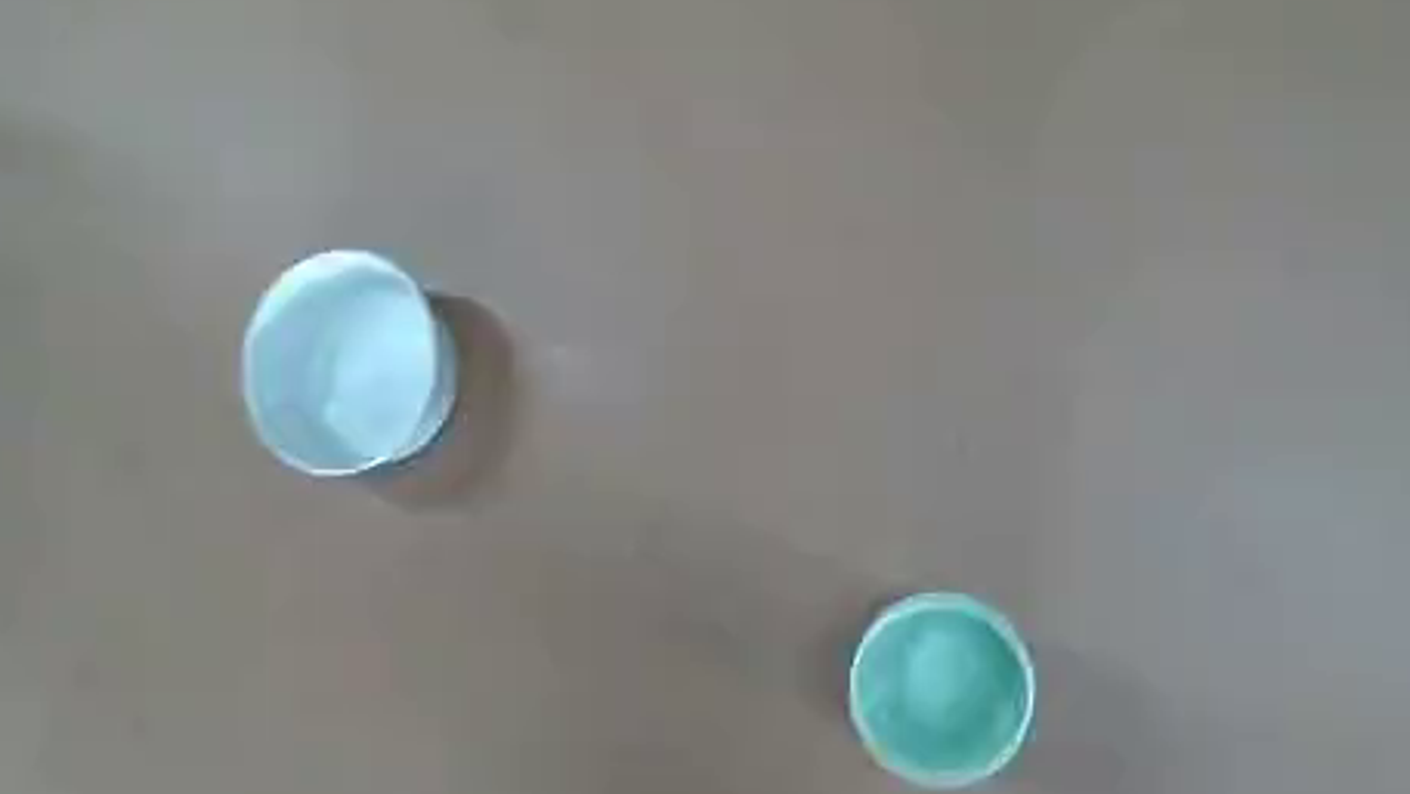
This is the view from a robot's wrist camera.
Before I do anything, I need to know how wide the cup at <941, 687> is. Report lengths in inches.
3 in wide.
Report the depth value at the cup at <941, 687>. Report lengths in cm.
Maybe 56 cm.
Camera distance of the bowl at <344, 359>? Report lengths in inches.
About 26 in.
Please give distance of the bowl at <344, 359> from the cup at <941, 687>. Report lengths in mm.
It comes to 375 mm.
